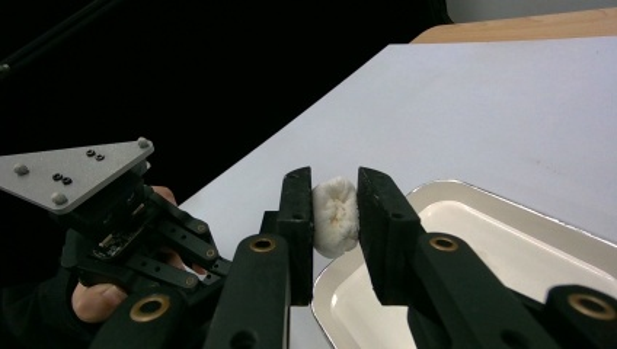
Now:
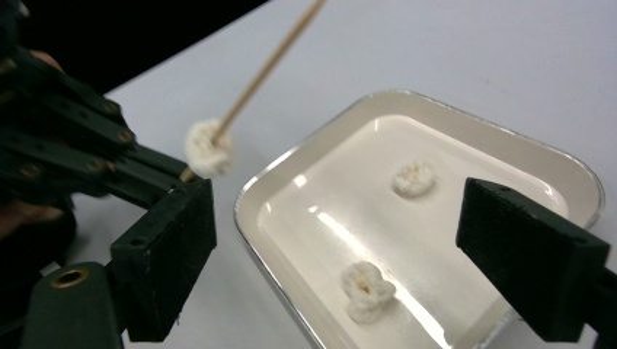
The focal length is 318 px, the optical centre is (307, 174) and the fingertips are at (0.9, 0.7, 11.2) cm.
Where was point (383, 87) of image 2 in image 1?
[434, 176]
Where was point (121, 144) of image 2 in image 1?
[208, 260]
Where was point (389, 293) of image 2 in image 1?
out of view
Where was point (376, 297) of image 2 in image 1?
out of view
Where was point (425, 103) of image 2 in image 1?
[474, 192]
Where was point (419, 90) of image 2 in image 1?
[468, 179]
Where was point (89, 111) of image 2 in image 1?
[187, 233]
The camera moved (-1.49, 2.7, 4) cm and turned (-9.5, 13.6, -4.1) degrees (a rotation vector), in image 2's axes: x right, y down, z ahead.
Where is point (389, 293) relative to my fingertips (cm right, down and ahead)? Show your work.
Match in image 1: out of view, so can't triangulate
Estimated depth: about 14.6 cm
Right of the camera = (x - centre x) * depth / focal length = (389 - 307) * 14.6 / 318 = 3.8 cm
Down from the camera = (y - centre y) * depth / focal length = (293 - 174) * 14.6 / 318 = 5.5 cm
From the fingertips = (right, down, depth) - fingertips = (3.8, 5.5, 14.6) - (0.9, 0.7, 11.2) = (2.9, 4.8, 3.4) cm
Is that point where the fingertips would close? no
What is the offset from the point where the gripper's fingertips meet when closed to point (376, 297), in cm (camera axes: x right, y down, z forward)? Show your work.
Match in image 1: out of view, so can't triangulate
Estimated depth: about 14.4 cm
Right of the camera = (x - centre x) * depth / focal length = (376 - 307) * 14.4 / 318 = 3.1 cm
Down from the camera = (y - centre y) * depth / focal length = (297 - 174) * 14.4 / 318 = 5.6 cm
From the fingertips = (right, down, depth) - fingertips = (3.1, 5.6, 14.4) - (0.9, 0.7, 11.2) = (2.2, 4.9, 3.2) cm
Is that point where the fingertips would close? no
